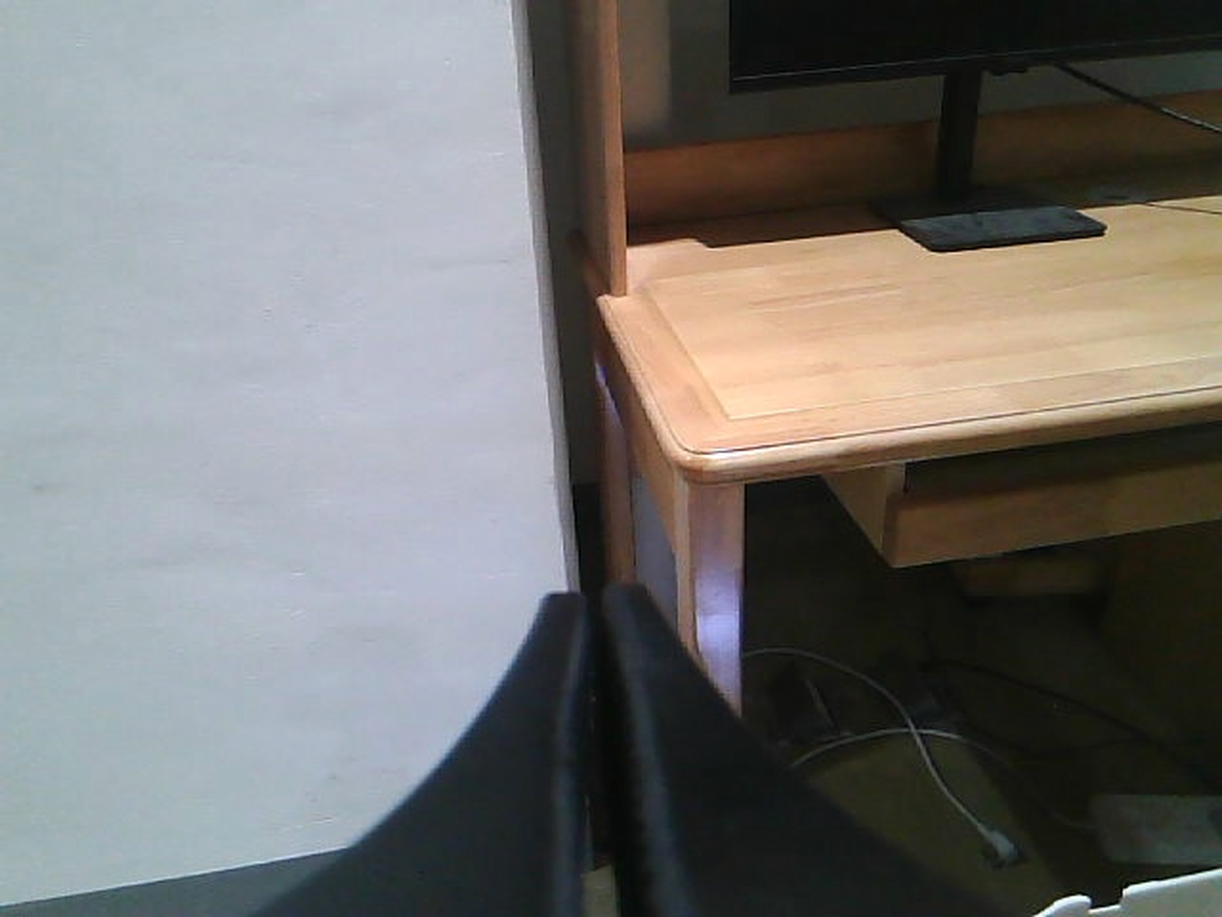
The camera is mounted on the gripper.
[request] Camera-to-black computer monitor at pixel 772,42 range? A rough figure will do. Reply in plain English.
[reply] Measured from the camera, the black computer monitor at pixel 772,42 is 82 centimetres away.
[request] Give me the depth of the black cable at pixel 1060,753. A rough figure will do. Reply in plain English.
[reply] The estimated depth of the black cable at pixel 1060,753 from the camera is 126 centimetres.
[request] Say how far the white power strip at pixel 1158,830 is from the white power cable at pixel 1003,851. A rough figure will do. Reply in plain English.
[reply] The direct distance between the white power strip at pixel 1158,830 and the white power cable at pixel 1003,851 works out to 20 centimetres.
